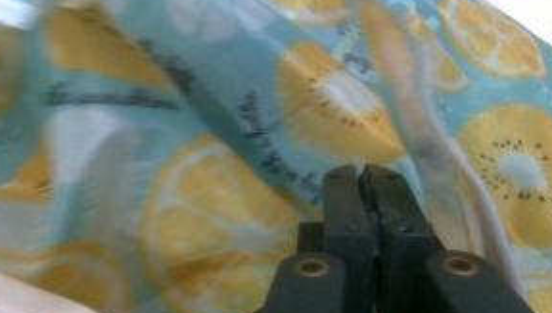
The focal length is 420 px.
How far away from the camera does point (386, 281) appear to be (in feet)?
0.24

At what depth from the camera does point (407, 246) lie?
0.242ft

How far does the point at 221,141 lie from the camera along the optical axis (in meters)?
0.15

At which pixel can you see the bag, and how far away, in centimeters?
(204, 133), 15.1 centimeters

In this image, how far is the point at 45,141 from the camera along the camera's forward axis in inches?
5.66

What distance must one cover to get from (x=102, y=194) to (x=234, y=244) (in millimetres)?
46

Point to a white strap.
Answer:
(434, 146)

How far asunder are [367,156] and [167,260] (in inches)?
2.89

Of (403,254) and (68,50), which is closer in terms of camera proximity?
(403,254)

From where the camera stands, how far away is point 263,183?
145 millimetres

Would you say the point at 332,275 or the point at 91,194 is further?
the point at 91,194

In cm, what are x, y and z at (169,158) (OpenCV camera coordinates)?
(-3.5, 0.1, 14.4)

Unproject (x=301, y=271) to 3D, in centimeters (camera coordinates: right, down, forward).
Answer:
(0.4, 1.9, 6.8)

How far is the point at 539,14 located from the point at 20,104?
25.5 cm

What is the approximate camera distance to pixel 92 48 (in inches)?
5.86

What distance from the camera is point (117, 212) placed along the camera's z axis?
0.14 m

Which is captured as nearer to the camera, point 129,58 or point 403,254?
point 403,254

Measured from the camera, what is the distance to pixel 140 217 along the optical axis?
5.41 inches

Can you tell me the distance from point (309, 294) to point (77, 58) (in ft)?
0.40
